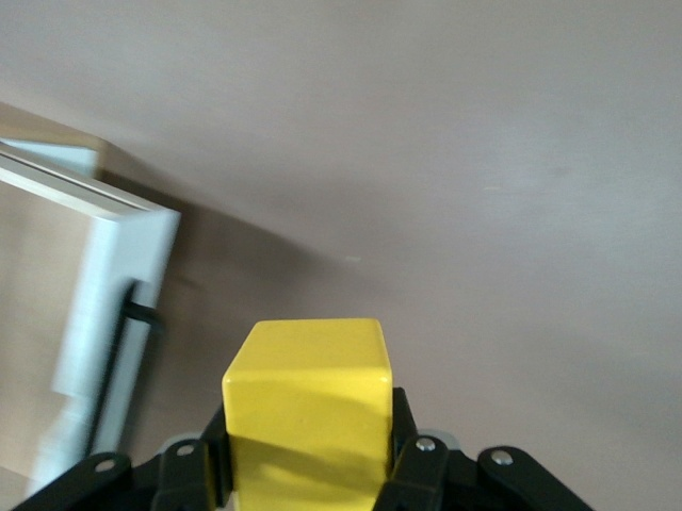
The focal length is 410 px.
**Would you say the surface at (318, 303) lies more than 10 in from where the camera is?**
yes

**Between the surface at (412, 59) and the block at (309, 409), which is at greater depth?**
the surface at (412, 59)

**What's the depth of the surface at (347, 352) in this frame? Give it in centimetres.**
about 13.1 cm

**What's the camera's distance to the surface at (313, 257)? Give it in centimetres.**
about 44.9 cm

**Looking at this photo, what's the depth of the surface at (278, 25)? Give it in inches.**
about 16.2 in

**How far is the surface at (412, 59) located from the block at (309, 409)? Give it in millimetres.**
about 370 mm

